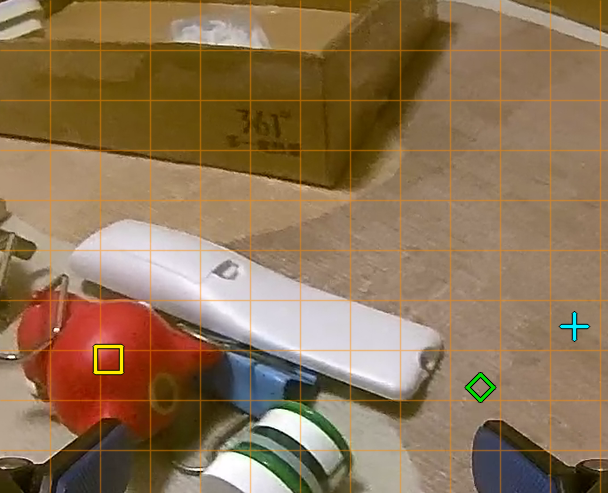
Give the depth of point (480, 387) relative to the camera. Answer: Roughly 21.2 cm from the viewpoint.
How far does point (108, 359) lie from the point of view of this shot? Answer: 18.3 cm.
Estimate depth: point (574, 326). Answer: Roughly 22.7 cm from the viewpoint.
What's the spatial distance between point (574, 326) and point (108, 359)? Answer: ~16.1 cm
